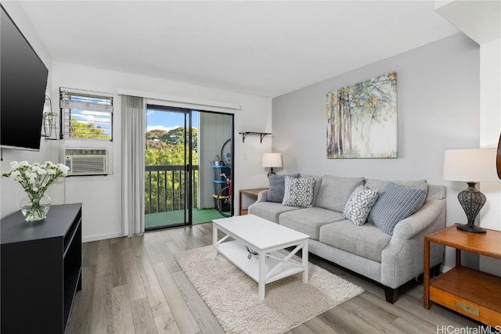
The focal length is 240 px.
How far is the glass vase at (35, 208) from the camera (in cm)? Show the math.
Endpoints: (20, 205), (50, 205)
Actual size ≈ 19.7 cm
Size in pixels = 50 - 20 = 30 px
Depth = focal length × actual size / size in pixels = 240 × 19.7 / 30 = 157.6 cm
